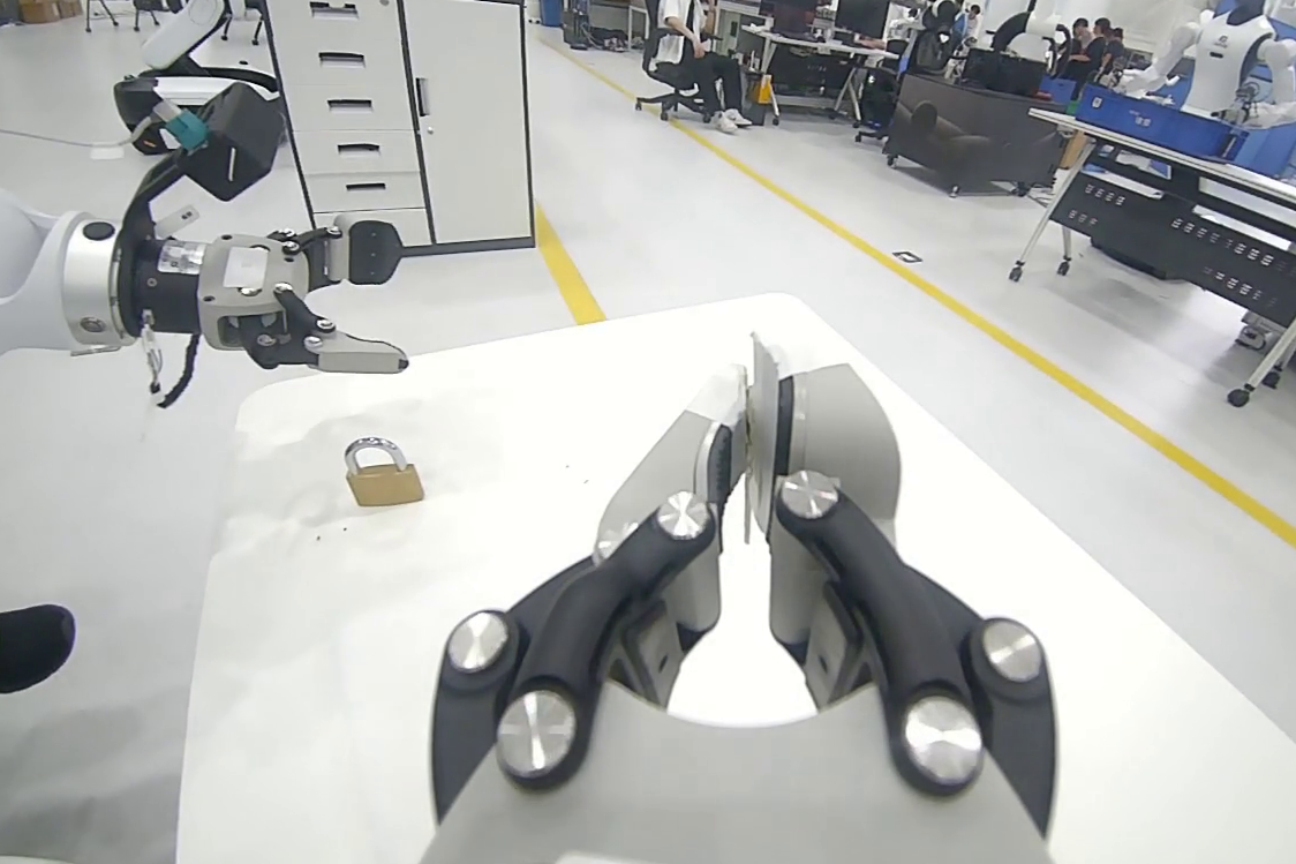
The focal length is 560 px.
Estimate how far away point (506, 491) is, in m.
0.428
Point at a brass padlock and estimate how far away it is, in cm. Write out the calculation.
Location: (375, 482)
Edge pixels: (347, 474), (414, 467)
Size in pixels = √((414 - 347)² + (474 - 467)²) = 67 px
True size ≈ 4.6 cm
Distance = focal length · true size / size in pixels = 560 · 4.6 / 67 = 38.4 cm
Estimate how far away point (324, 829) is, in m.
0.244
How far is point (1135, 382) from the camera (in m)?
1.987
